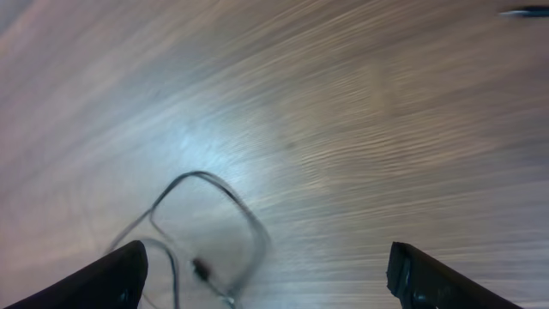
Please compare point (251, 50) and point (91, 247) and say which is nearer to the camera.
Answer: Should be point (251, 50).
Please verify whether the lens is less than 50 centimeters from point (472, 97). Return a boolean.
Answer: True
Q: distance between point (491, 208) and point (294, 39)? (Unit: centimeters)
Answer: About 21.6 centimeters, straight-line.
